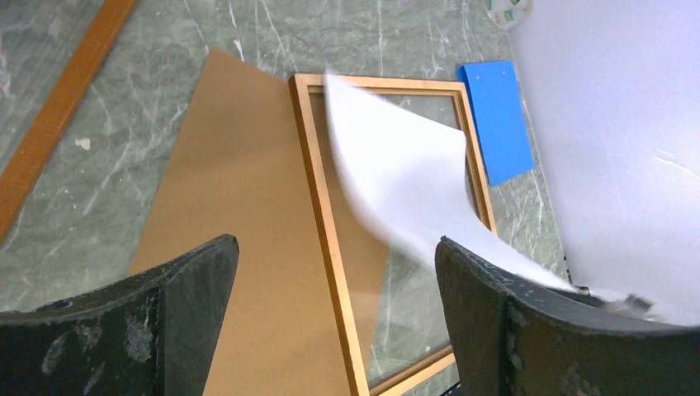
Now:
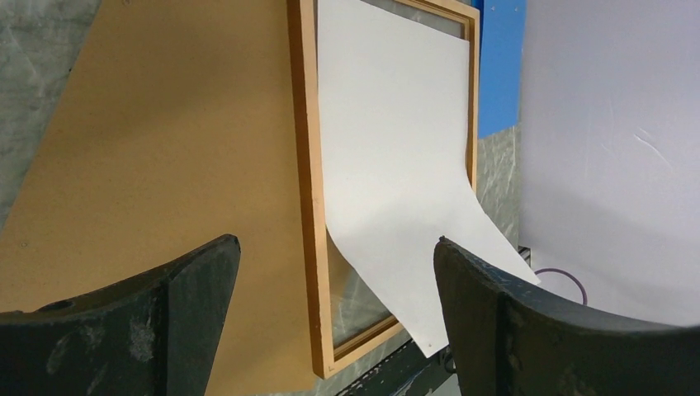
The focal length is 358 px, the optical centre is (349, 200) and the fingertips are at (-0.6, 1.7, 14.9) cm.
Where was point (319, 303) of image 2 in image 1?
[348, 342]
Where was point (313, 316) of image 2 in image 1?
[345, 356]
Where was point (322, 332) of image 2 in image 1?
[354, 369]
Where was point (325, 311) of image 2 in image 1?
[355, 350]
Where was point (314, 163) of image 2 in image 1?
[327, 225]
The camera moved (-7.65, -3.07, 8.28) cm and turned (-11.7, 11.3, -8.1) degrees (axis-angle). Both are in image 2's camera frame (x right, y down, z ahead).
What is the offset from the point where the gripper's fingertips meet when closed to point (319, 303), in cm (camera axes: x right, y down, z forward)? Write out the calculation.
In image 1: (348, 342)
Lens distortion: small
Corrected for the turn = (348, 342) rotated by (11.7, -11.3, 8.1) degrees = (264, 259)
Parallax in x = 264 - 319 = -55 px
Pixels from centre = 264 - 349 = -85 px
Depth = (focal length · move right - pixels from centre · move ahead) / parallax = (358 · (-7.65) - (-85) · 8.28) / (-55) = (-2738.7 - (-703.8)) / (-55) = -2034.9 / (-55) = 37.0 cm
Right of the camera = (x - centre x) · depth / focal length = (319 - 349) · 37.0 / 358 = -3.1 cm
Down from the camera = (y - centre y) · depth / focal length = (303 - 200) · 37.0 / 358 = 10.6 cm
Offset = (right, down, depth) - fingertips = (-3.1, 10.6, 37.0) - (-0.6, 1.7, 14.9) = (-2.5, 8.9, 22.1) cm
Between the fingers? no
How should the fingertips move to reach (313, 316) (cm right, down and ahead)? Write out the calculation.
In image 1: (345, 356)
Lens distortion: small
Corrected for the turn = (345, 356) rotated by (11.7, -11.3, 8.1) degrees = (260, 271)
Parallax in x = 260 - 313 = -53 px
Pixels from centre = 260 - 349 = -89 px
Depth = (focal length · move right - pixels from centre · move ahead) / parallax = (358 · (-7.65) - (-89) · 8.28) / (-53) = (-2738.7 - (-736.92)) / (-53) = -2001.78 / (-53) = 37.8 cm
Right of the camera = (x - centre x) · depth / focal length = (313 - 349) · 37.8 / 358 = -3.8 cm
Down from the camera = (y - centre y) · depth / focal length = (316 - 200) · 37.8 / 358 = 12.2 cm
Offset = (right, down, depth) - fingertips = (-3.8, 12.2, 37.8) - (-0.6, 1.7, 14.9) = (-3.2, 10.5, 22.9) cm
Between the fingers? no
